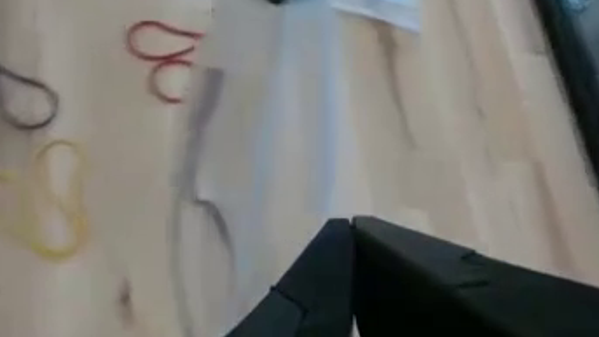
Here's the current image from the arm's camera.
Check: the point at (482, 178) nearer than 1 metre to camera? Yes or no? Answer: yes
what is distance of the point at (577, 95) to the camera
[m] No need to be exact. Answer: about 0.53 metres
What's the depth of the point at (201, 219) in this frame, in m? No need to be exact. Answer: about 0.38 metres
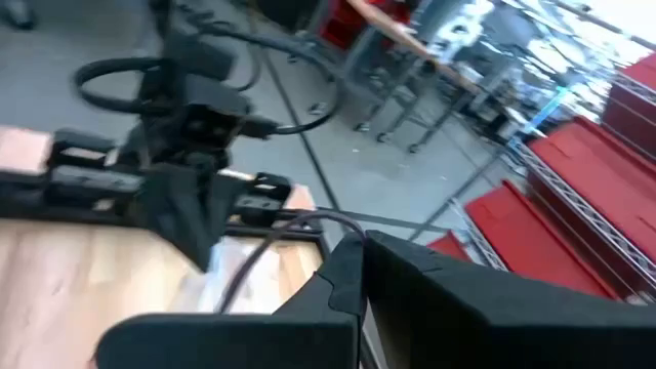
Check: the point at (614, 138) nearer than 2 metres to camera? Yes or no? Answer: yes
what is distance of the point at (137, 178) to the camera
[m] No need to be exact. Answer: about 0.25 metres
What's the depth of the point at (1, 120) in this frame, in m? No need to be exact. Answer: about 1.37 metres
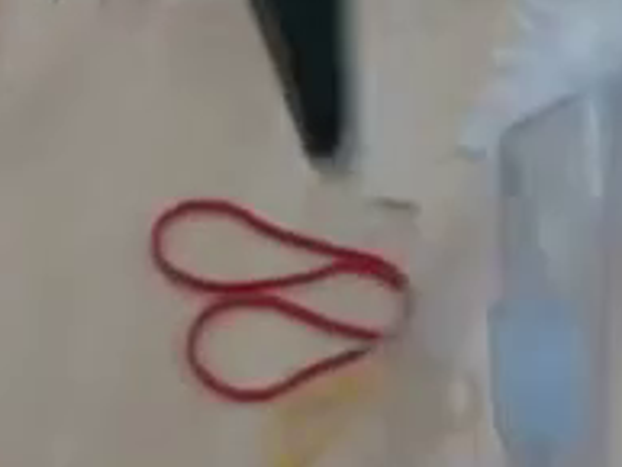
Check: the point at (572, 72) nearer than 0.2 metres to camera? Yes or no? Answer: no
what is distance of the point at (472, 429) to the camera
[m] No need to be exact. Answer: about 0.29 metres
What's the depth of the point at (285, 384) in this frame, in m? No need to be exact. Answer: about 0.29 metres
